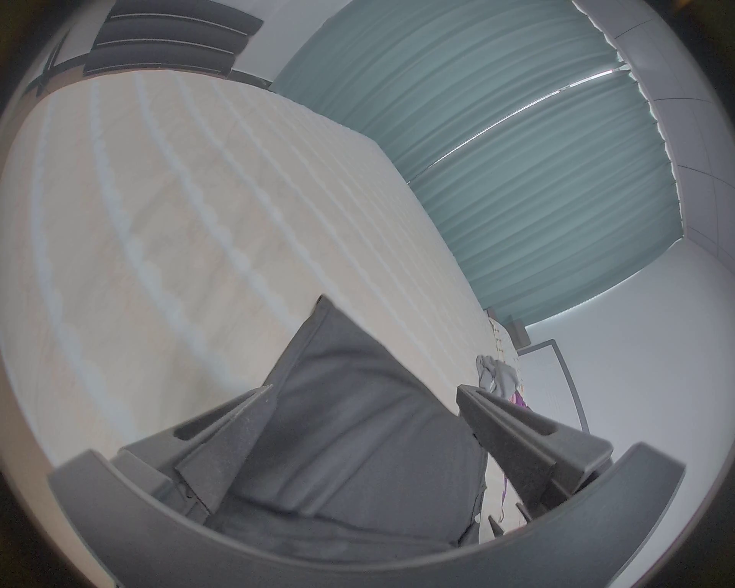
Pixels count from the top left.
How much further away from here is the point at [541, 247] than the point at [353, 383]? No need to be exact. Reply in plain English. Answer: Close to 1089mm.
Can you measure the point at [504, 317] to the point at [383, 459]? No need to be exact. Reply in plain English. Answer: 2077mm
Is it the point at [383, 459] or the point at [195, 275] that's farther from the camera? Reply in plain English. Answer: The point at [383, 459] is farther.
depth of the point at [301, 146]
No need to be exact. Reply in plain English. Answer: Depth: 341mm.
camera to the point at [373, 331] distance pls
No need to be exact. Reply in plain English. Answer: Around 279mm.
What's the z-distance of the point at [504, 317] from the camera? No need to be exact. Reply in plain English. Answer: About 1749mm.
Judging from the image, how far is the point at [301, 146] from the point at [353, 383]? No need to be exact. Reply in plain English. Answer: The distance is about 441mm.
